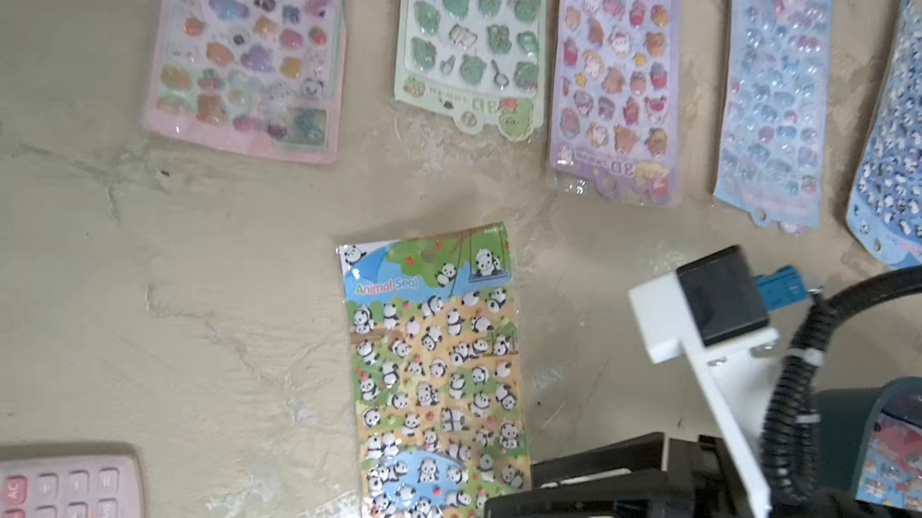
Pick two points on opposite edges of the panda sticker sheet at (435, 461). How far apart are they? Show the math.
Actual size ~ 9.6 cm
Edge pixels: (360, 469), (527, 453)
Size in the image = sqrt((527 - 360)**2 + (469 - 453)**2) = 168 px
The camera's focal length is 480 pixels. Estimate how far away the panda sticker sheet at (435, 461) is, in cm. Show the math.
Depth = focal length * actual size / size in the image = 480 * 9.6 / 168 = 27.4 cm
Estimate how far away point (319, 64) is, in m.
0.278
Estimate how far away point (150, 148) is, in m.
0.251
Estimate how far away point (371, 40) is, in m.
0.289
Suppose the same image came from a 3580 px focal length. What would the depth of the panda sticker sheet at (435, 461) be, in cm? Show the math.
Depth = focal length * actual size / size in the image = 3580 * 9.6 / 168 = 204.6 cm
